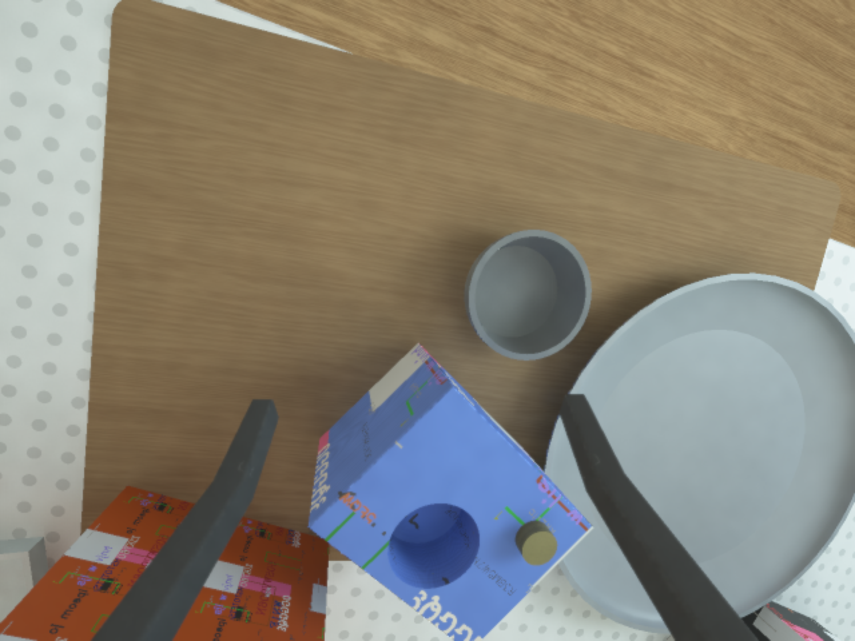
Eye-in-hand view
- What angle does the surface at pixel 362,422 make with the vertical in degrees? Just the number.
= 0
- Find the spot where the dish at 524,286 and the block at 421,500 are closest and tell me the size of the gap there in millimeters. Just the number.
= 26
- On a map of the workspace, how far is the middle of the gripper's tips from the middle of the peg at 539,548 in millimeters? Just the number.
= 93
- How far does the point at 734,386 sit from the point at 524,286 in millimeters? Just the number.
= 169
